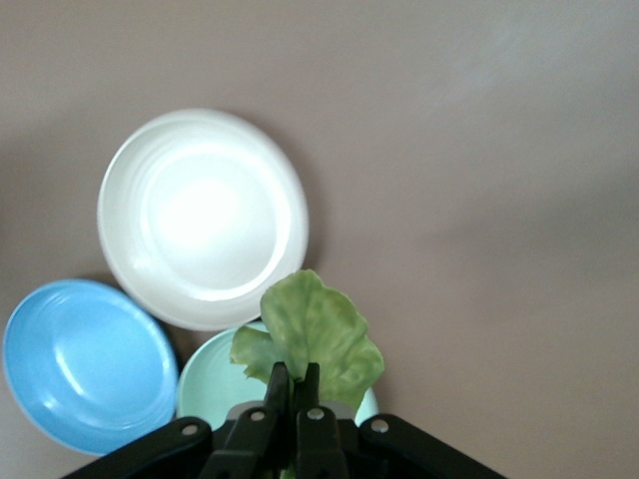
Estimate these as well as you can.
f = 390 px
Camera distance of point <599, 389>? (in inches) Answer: 13.5
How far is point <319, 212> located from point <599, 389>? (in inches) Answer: 11.8
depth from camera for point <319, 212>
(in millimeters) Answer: 352
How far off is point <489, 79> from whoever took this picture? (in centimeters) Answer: 30.9
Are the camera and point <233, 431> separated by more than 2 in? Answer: yep
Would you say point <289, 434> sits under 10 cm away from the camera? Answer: nope
